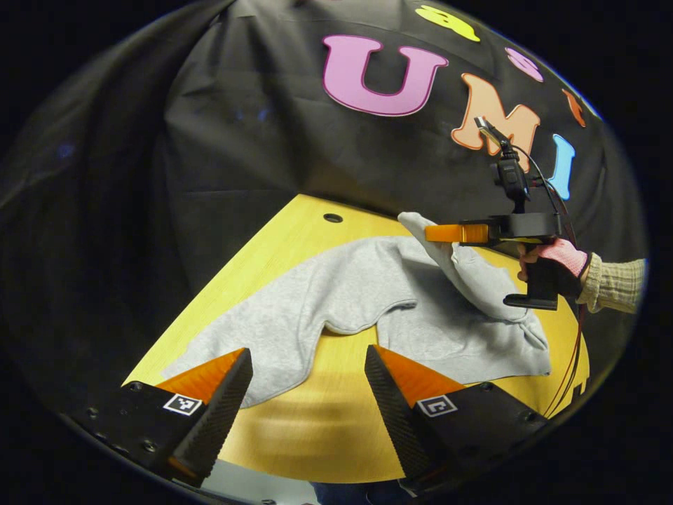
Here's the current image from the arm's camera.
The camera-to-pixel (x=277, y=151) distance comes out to 58.5 cm.
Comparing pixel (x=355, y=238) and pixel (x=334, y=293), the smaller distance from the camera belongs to pixel (x=334, y=293).
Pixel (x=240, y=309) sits 28.3 cm from the camera.
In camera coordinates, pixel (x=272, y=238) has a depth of 45.2 cm.
